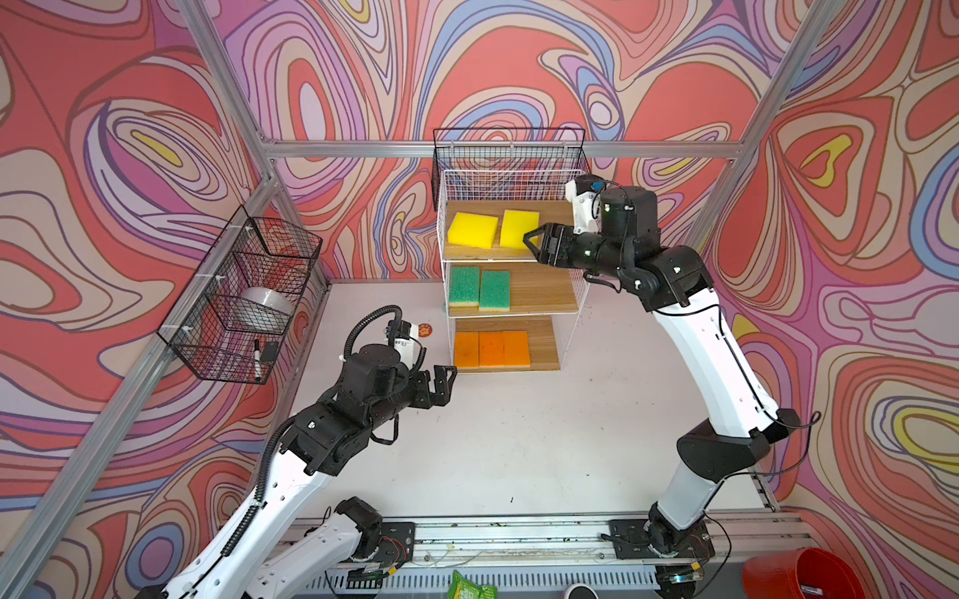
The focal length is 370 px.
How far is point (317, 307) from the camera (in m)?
1.22
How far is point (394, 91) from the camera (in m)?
0.85
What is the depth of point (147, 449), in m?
0.60
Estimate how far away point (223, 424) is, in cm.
78.9
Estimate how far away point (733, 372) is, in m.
0.44
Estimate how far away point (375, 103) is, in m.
0.86
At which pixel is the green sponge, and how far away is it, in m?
(465, 285), 0.852 m
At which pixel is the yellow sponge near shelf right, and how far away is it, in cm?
(466, 229), 71.8 cm
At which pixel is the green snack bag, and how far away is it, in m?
(461, 587), 0.683 m
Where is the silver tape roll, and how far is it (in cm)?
(267, 303), 73.4 cm
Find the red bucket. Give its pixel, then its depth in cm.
(792, 575), 59.2 cm
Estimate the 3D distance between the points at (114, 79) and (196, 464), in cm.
66.6
